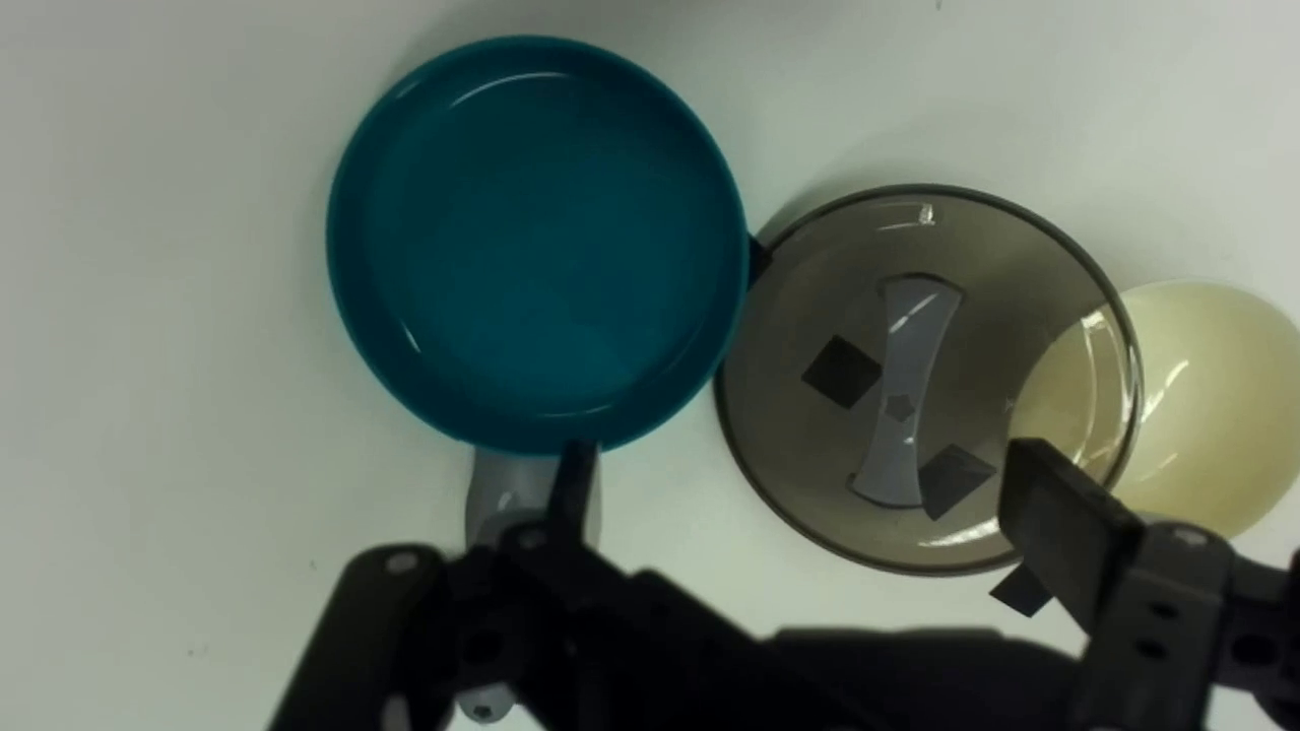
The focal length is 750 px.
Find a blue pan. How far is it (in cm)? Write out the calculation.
Pixel: (539, 240)
Edges: (328, 245), (748, 245)
Size in the image = 748 - 328 = 420 px
Physical size ≈ 11.6 cm
Distance = focal length * physical size / size in the image = 750 * 11.6 / 420 = 20.7 cm
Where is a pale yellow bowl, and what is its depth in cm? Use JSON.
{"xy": [1212, 470], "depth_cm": 21.8}
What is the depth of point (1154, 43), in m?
0.21
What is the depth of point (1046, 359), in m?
0.22
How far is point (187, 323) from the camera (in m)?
0.23
